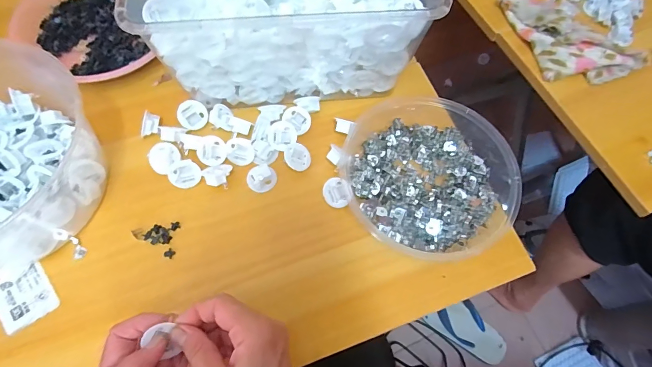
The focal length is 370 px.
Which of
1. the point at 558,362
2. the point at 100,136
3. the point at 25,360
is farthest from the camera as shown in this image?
the point at 558,362

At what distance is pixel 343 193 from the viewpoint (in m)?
0.40

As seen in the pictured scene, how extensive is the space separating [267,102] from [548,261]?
1.929 ft

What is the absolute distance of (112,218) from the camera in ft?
1.30

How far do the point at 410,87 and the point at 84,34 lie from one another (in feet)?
1.42

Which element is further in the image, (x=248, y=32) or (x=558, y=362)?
(x=558, y=362)

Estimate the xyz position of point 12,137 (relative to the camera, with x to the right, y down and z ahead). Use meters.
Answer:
(-0.329, -0.048, 0.398)

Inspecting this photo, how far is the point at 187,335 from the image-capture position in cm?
27.8

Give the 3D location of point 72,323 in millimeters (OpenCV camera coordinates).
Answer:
(-240, 133, 352)

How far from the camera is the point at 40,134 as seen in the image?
41.0 centimetres

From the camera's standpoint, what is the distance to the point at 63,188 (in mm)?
393

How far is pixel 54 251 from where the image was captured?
1.221ft

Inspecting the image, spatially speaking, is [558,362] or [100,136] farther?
[558,362]

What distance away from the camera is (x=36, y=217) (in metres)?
0.38

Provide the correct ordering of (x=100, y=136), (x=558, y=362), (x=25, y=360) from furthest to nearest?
(x=558, y=362)
(x=100, y=136)
(x=25, y=360)

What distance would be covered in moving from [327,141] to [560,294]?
28.93 inches

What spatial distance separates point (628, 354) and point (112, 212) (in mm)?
951

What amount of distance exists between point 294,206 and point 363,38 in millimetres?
188

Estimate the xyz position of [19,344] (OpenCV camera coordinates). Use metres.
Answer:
(-0.283, 0.149, 0.344)

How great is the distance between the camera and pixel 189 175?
0.41 m

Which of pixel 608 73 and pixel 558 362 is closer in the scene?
pixel 608 73

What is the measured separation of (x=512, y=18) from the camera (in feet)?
1.70

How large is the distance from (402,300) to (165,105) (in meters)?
0.37
